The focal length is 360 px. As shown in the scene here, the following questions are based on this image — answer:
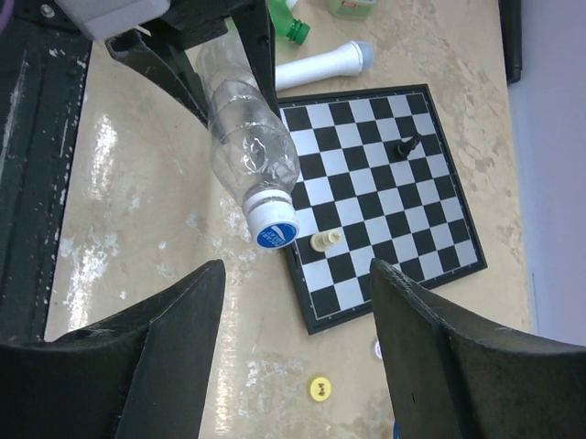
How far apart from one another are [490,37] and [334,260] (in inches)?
22.69

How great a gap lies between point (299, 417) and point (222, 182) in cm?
34.5

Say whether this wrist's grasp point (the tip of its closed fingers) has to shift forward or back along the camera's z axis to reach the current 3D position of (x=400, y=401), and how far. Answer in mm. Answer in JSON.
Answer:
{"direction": "back", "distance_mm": 44}

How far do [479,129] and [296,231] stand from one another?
1.848ft

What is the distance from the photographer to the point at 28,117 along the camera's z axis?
0.40 meters

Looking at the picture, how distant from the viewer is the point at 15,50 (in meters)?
0.41

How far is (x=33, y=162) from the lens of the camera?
15.66 inches

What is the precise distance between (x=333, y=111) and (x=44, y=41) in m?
0.37

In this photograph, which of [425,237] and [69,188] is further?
[425,237]

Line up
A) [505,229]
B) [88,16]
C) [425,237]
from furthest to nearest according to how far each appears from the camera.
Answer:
[505,229], [425,237], [88,16]

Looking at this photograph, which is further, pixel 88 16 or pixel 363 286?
pixel 363 286

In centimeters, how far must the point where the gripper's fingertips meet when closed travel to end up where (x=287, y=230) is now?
6.7

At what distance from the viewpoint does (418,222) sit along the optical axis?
536 millimetres

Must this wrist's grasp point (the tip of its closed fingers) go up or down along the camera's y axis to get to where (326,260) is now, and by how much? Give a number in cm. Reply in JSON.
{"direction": "down", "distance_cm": 2.8}

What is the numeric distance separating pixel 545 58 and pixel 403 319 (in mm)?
783

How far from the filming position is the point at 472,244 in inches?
22.18

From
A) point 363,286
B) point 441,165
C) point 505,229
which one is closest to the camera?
point 363,286

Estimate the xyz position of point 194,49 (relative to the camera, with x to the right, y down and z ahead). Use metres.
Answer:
(-0.136, -0.226, 0.460)

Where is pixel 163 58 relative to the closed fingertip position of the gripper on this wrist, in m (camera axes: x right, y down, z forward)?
(-0.085, -0.124, 0.077)

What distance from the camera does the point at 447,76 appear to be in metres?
0.64

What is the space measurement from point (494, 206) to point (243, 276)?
0.45 metres

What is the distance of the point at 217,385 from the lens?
16.67 inches

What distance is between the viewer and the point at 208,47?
29.3 cm

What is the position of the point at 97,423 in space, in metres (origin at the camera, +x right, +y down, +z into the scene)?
(-0.036, 0.035, 0.062)

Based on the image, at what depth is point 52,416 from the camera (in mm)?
53

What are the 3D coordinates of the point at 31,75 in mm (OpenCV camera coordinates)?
(-311, -173, 412)
